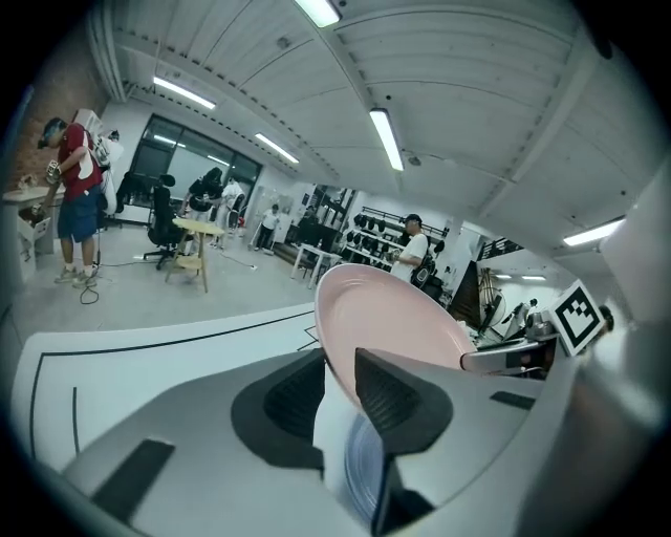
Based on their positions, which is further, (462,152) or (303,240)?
(303,240)

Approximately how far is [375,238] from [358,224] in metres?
0.520

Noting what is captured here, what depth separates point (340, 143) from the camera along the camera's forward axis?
258.7 centimetres

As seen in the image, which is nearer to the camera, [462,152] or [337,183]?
[462,152]

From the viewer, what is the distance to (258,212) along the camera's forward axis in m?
4.356

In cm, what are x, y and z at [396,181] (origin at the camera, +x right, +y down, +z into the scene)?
(129.5, -193.8, 307.0)

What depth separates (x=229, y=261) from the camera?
8.870 feet

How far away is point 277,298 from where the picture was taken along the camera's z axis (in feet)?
7.335

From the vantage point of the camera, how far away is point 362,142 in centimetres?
233.4

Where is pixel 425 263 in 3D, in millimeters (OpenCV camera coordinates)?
(1031, -83, 1722)

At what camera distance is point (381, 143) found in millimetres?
2175

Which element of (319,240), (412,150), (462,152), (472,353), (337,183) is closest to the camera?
(472,353)

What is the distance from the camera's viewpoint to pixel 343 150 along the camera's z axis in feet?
9.282

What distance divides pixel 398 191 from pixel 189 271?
173.87 inches

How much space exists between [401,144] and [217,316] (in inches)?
132.65

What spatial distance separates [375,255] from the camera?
3331mm

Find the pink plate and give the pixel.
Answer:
(394,321)

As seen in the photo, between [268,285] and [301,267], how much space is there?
1.690 meters
